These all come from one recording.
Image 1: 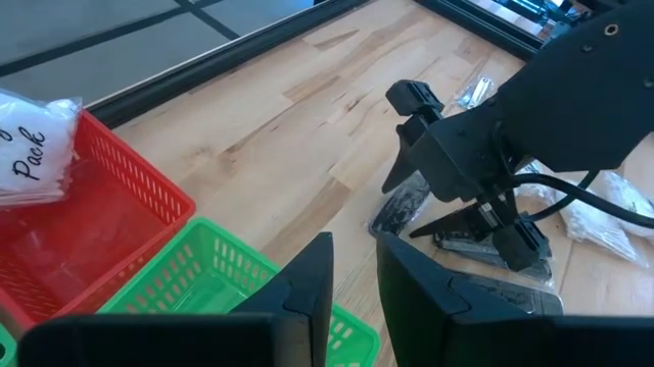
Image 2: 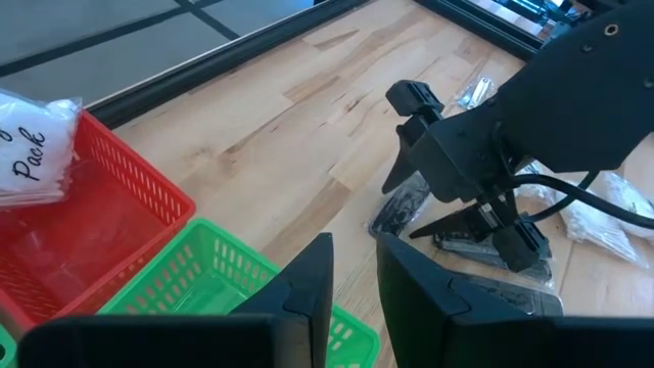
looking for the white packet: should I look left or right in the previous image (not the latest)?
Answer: Left.
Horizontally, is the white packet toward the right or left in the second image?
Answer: Left.
